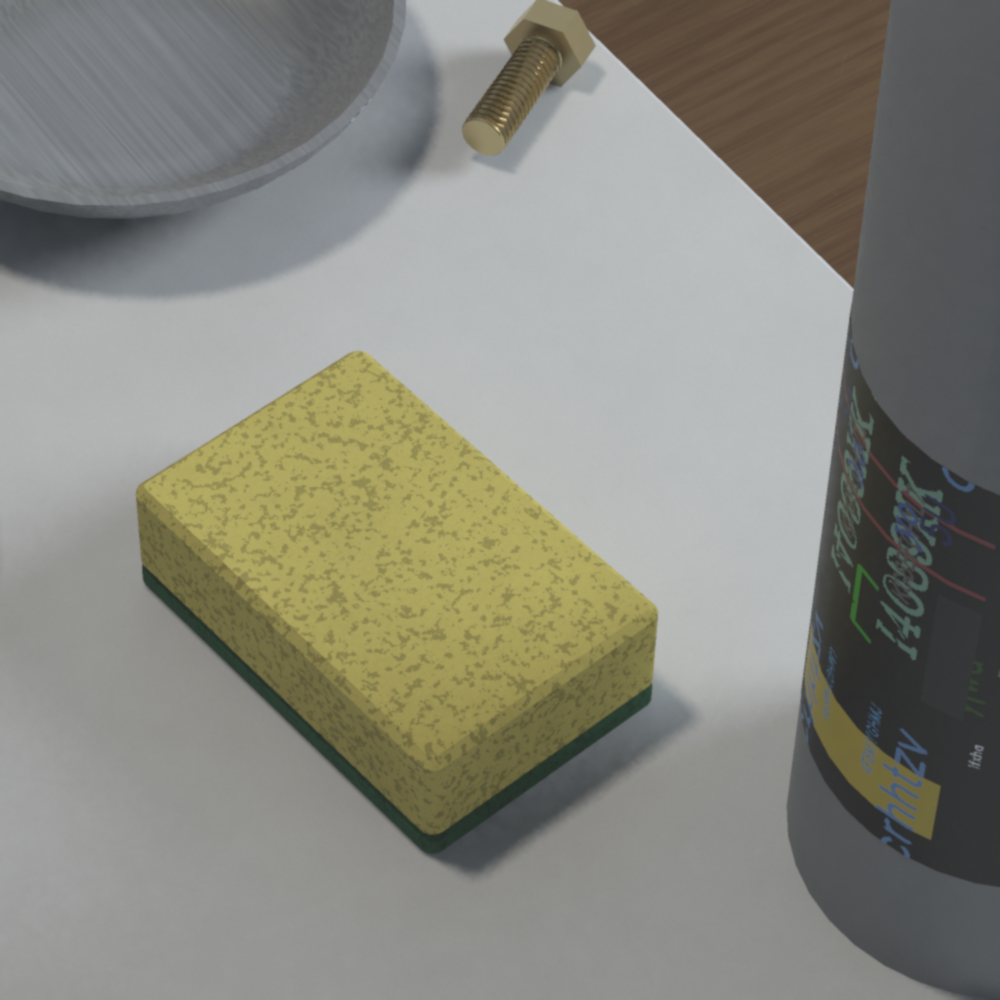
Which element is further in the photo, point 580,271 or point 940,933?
point 580,271

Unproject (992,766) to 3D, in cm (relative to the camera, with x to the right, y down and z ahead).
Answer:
(9.4, 5.1, 73.5)

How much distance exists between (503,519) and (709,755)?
0.068 metres

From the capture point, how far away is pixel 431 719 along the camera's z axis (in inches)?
31.39

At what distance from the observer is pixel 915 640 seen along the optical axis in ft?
2.365

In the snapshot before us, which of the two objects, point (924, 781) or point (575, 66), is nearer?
point (924, 781)

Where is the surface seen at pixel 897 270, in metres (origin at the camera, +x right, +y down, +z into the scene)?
(0.068, -0.039, 0.665)

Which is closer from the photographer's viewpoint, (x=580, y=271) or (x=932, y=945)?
(x=932, y=945)

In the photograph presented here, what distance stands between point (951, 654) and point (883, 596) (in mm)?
17

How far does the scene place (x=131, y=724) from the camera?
836 millimetres

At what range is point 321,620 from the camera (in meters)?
0.813

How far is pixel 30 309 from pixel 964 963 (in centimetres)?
27.9

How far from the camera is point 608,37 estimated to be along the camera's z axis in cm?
199.4

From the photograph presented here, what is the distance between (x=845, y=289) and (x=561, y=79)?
9.5 cm

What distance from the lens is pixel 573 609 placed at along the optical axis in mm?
816

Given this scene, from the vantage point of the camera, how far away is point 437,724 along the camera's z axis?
0.796 meters

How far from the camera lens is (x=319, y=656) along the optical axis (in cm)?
80.8

